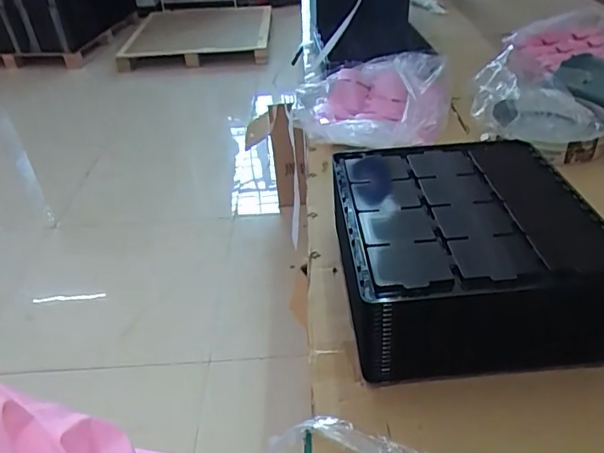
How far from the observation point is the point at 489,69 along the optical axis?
45.85 inches

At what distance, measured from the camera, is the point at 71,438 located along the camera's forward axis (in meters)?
0.23

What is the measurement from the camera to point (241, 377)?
1.71 m

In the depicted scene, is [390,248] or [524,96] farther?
[524,96]

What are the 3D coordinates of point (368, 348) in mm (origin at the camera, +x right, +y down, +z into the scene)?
(82, 150, 642)

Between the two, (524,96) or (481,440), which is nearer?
(481,440)

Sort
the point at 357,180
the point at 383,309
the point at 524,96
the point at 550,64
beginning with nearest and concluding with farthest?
1. the point at 383,309
2. the point at 357,180
3. the point at 524,96
4. the point at 550,64

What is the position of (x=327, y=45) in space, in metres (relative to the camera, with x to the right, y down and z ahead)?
(0.087, -0.600, 1.733)

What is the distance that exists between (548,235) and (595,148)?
587mm

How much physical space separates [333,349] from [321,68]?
1.17 meters

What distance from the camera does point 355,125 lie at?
1.20 m

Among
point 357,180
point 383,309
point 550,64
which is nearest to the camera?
point 383,309

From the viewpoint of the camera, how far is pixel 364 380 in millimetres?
675

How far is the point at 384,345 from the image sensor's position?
633 mm

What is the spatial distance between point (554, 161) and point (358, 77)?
1.983ft

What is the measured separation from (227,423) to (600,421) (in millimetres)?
1370

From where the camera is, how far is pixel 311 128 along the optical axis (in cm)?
135.2

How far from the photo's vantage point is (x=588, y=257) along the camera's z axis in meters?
0.64

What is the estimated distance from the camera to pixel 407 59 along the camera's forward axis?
1.51 meters

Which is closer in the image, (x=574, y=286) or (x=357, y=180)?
(x=574, y=286)

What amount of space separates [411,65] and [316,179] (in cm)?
58.3

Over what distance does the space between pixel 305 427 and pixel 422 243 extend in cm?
27.2

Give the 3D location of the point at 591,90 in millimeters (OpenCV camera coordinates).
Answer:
(758, -356, 1335)
